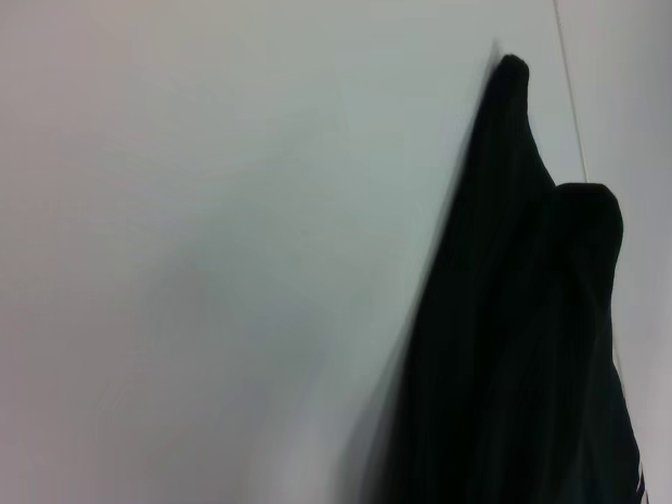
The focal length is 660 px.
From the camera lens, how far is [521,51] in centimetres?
31.0

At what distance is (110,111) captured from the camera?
4.94 inches

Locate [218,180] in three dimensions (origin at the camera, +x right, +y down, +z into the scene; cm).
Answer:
(-2.6, -1.6, 14.7)

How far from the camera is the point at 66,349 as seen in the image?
119 millimetres

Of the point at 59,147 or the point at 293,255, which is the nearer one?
the point at 59,147

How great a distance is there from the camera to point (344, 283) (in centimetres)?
18.8

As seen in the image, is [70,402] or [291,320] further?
[291,320]

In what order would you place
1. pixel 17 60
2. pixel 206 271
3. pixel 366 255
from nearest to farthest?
pixel 17 60 < pixel 206 271 < pixel 366 255

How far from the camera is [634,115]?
1.824ft

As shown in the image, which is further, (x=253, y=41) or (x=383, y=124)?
(x=383, y=124)

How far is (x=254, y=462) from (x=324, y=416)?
29 mm

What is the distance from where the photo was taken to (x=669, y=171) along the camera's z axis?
733mm

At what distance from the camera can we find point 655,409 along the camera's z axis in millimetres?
658

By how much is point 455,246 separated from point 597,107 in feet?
0.829

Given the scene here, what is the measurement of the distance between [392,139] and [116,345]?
4.43 inches

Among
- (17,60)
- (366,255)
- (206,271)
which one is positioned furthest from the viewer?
(366,255)

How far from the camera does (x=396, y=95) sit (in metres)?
0.207

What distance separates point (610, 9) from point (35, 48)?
0.456m

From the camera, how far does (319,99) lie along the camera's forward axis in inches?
6.93

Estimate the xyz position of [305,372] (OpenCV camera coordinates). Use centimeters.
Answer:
(-0.8, 3.2, 17.3)

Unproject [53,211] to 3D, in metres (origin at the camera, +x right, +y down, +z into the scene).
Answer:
(-0.050, -0.007, 0.117)

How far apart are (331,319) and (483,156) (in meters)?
0.113

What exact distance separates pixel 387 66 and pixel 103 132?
0.103 meters
